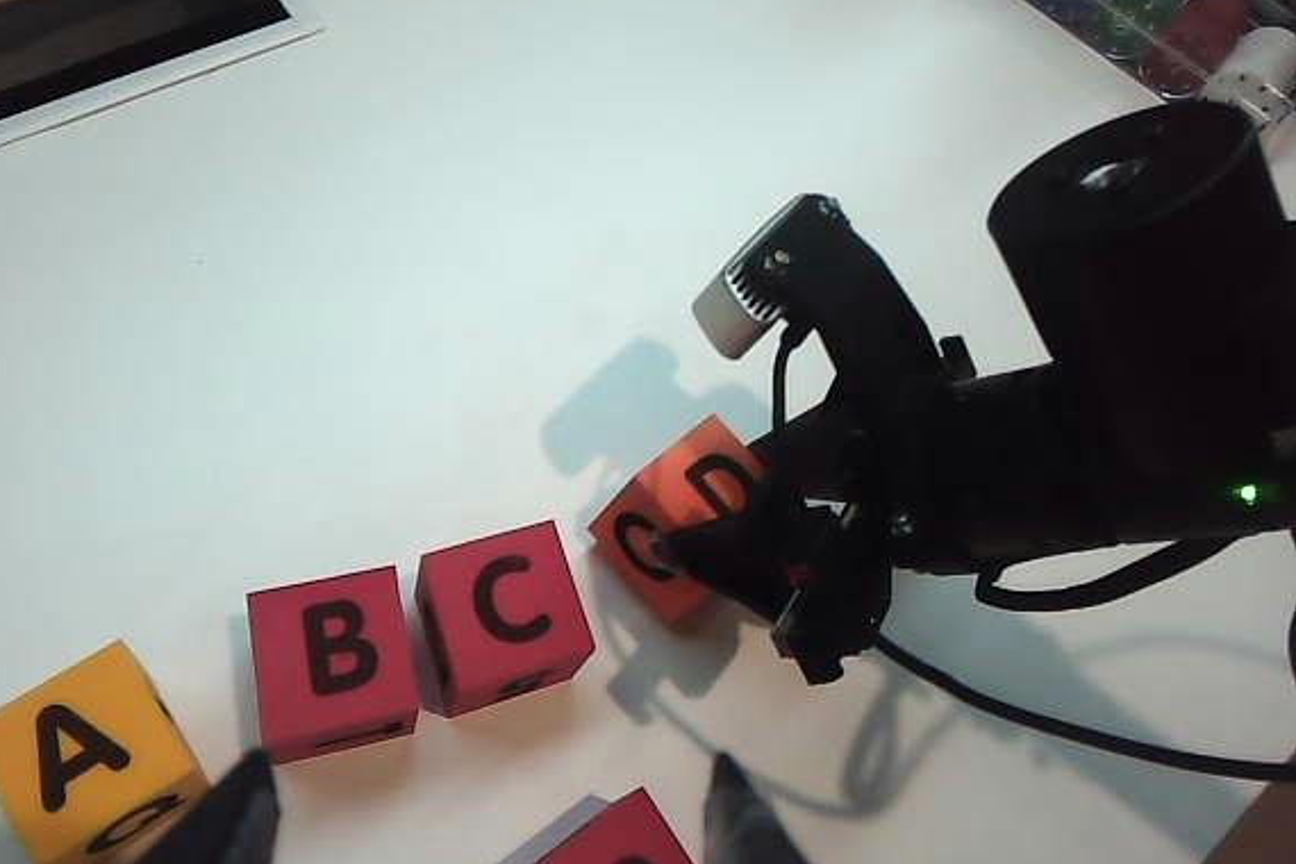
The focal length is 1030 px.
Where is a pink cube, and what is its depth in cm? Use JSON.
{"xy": [330, 637], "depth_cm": 34.9}
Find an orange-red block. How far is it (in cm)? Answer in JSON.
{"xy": [699, 478], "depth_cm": 39.2}
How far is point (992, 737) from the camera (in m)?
0.428
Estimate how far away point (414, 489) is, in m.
0.432
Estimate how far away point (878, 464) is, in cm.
32.1
